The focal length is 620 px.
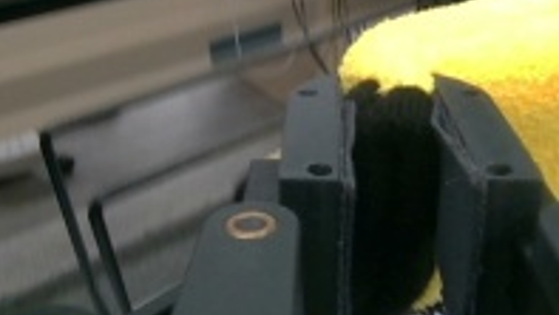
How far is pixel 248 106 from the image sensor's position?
6.727 feet

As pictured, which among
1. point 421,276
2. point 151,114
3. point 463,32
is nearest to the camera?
point 421,276

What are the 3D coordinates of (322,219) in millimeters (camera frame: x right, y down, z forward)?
(5, 7, 75)

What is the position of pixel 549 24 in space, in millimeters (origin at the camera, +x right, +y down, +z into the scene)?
(54, -26, 117)

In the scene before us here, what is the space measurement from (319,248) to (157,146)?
183.5cm

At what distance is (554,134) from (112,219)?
1565 mm

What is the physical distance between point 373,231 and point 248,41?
58.63 inches

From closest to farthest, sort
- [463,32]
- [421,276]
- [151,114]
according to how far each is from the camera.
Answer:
1. [421,276]
2. [463,32]
3. [151,114]

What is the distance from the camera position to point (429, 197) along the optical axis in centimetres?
9.2

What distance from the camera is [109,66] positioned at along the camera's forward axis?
1.383 metres

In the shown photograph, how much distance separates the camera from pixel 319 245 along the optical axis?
0.076 meters

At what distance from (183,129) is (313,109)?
6.192ft

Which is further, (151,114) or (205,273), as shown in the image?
(151,114)

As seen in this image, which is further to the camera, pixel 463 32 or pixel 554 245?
pixel 463 32

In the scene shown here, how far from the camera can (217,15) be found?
57.66 inches

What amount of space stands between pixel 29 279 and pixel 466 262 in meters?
1.499

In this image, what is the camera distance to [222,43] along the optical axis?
1513 mm

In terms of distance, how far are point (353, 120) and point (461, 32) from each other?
3.7 centimetres

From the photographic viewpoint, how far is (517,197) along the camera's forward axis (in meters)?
0.069

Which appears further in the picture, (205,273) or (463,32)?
(463,32)

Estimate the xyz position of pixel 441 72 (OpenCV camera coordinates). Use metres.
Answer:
(0.027, -0.014, 0.102)

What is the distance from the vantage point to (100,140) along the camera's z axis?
1.913 meters

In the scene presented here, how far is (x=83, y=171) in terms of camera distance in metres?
1.780
